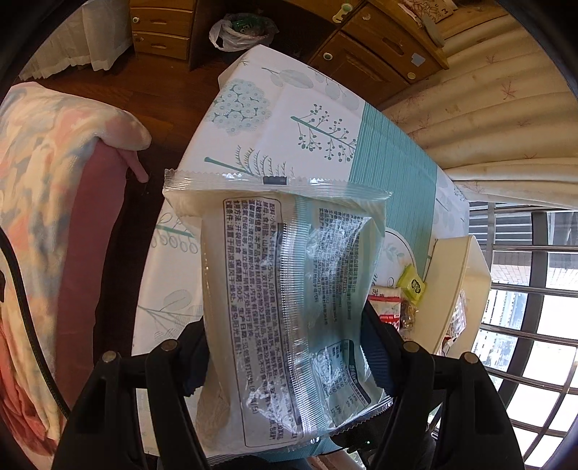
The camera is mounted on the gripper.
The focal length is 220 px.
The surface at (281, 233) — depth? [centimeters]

8.6 cm.

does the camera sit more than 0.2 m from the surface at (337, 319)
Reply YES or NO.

NO.

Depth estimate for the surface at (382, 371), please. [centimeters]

7.3 cm.

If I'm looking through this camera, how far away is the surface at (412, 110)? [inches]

22.4 in.

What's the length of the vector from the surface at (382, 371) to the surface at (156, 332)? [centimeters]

22.8 cm.

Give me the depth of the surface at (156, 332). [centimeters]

20.3 cm.

